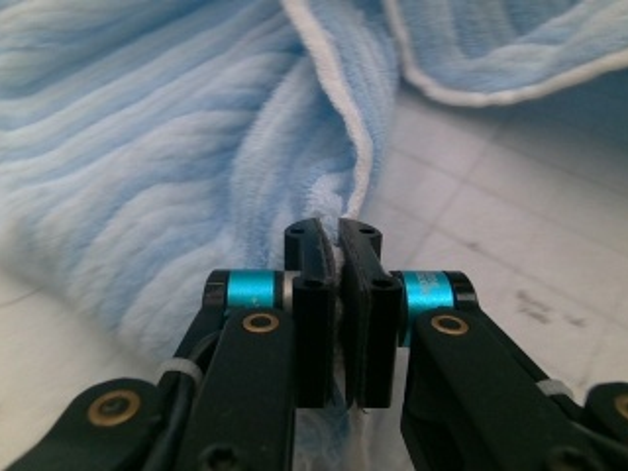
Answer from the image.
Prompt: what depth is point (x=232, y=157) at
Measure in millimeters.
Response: ~133 mm

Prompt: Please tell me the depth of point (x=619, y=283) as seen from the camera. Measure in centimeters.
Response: ~10.8 cm

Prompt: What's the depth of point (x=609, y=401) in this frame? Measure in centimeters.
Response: ~5.9 cm

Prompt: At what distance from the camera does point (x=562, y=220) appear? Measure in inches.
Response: ~4.7 in

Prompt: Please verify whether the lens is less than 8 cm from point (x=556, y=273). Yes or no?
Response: no

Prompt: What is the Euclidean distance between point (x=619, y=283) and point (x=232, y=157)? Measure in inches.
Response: ~4.3 in

